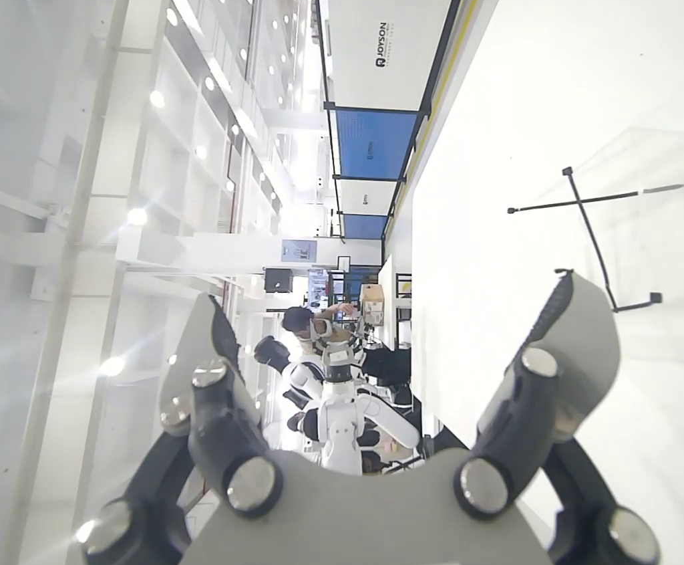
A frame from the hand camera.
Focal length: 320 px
Checking point column 174, row 124 against point column 463, row 229, the farther from the camera turns out to be point column 174, row 124.
Taking depth into account, point column 163, row 288 and point column 87, row 315 are 1.06m apart.
The 3D distance between point column 195, row 190 and point column 110, row 429 comes to 3.48m.
The photo places point column 501, row 79 at a depth of 0.34m.
